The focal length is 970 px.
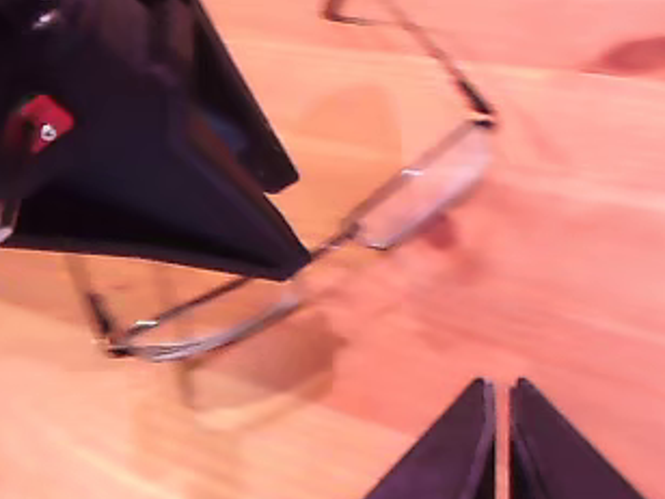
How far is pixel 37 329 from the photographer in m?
0.347

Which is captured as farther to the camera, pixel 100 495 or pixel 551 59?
pixel 551 59

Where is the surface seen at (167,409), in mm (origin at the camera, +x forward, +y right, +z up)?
(300, -47, -47)

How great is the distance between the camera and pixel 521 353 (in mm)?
261

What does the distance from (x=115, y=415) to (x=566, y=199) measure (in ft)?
0.489

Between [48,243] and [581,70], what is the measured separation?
0.186m

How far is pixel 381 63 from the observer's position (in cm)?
36.8

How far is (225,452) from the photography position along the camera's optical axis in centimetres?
28.2

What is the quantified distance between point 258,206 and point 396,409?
7.1 cm

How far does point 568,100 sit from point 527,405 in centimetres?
21.3

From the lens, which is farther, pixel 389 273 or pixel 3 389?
pixel 3 389

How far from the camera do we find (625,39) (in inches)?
12.71

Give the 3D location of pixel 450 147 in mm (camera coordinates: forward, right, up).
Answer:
(324, 39, 34)

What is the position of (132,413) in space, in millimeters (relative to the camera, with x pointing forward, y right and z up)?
(305, -58, -48)

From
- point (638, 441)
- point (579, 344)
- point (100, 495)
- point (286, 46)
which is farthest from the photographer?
point (286, 46)

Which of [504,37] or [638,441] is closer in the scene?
[638,441]

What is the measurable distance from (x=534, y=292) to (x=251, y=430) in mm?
88

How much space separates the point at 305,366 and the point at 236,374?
0.88 inches

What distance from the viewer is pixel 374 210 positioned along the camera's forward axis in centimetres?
31.9

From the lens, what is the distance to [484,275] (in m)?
0.283

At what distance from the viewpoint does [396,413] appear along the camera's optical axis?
0.871 ft

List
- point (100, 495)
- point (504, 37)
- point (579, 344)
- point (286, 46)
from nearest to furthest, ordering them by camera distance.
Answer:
point (579, 344) → point (100, 495) → point (504, 37) → point (286, 46)

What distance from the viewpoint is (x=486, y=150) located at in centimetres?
31.6
